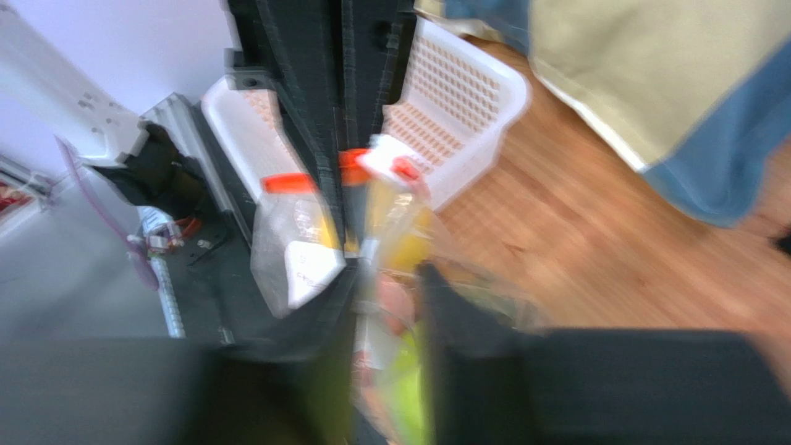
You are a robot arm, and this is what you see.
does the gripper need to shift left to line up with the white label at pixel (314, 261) yes
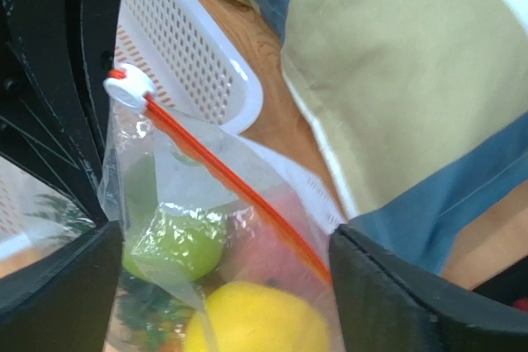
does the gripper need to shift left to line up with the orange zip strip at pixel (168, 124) yes
